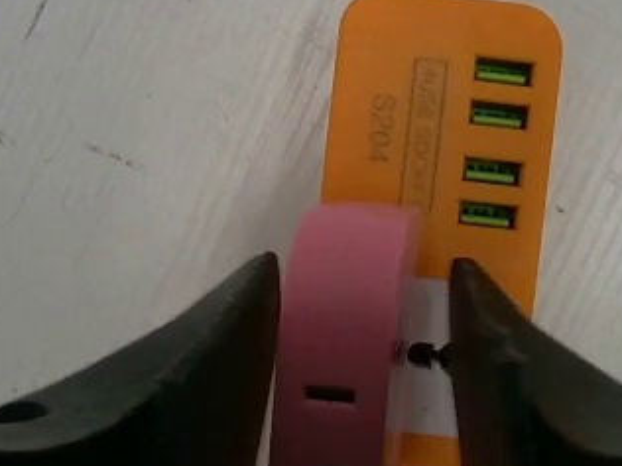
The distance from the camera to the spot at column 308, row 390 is 12.7 cm.
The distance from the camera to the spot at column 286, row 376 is 12.7 cm.
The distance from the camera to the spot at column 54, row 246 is 20.1 cm.
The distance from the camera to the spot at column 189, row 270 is 19.9 cm.
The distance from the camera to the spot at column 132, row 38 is 19.5 cm.
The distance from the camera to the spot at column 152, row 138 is 19.7 cm.
